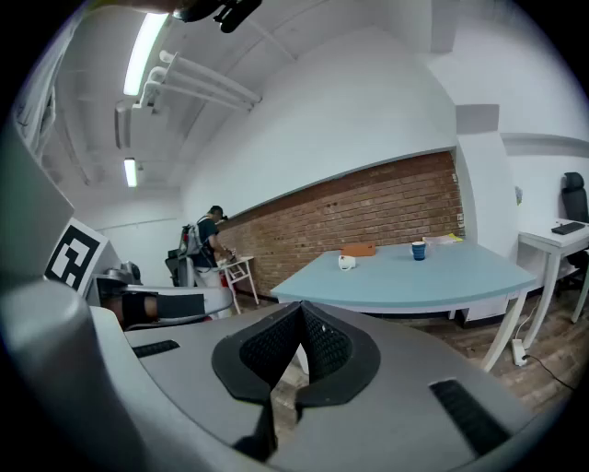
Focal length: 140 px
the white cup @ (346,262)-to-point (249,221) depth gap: 122.6 cm.
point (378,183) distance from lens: 100.6 cm.
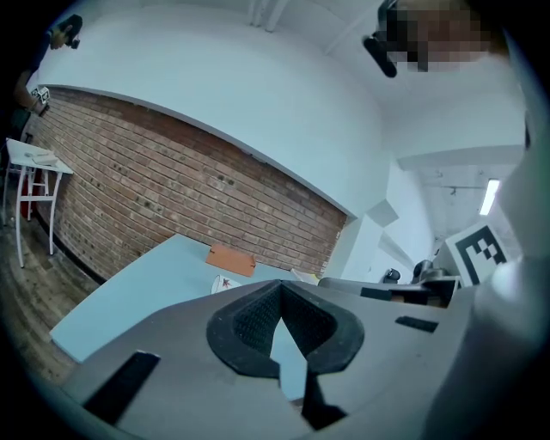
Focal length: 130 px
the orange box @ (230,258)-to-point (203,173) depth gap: 13.5 cm.
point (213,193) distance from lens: 76.3 cm.
